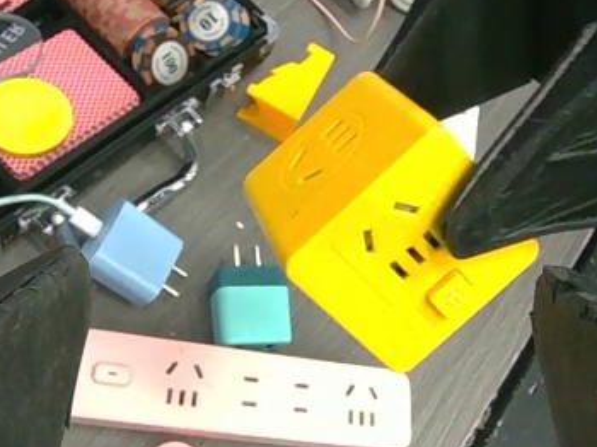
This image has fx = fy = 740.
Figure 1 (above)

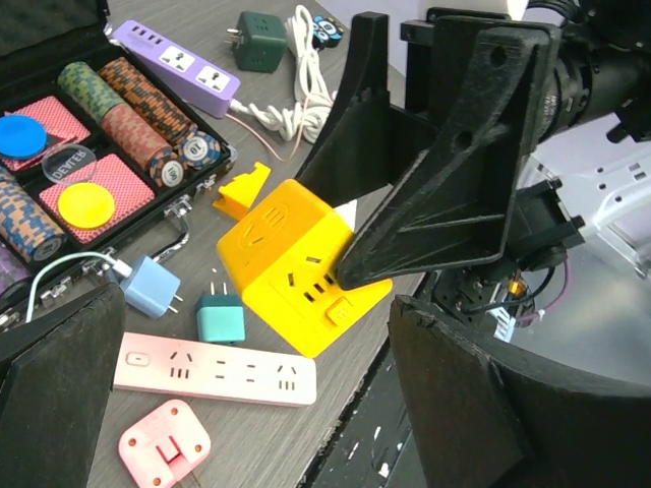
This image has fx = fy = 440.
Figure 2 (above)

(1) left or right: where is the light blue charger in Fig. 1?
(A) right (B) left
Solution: (B)
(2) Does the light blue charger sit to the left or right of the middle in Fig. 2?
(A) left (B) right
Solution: (A)
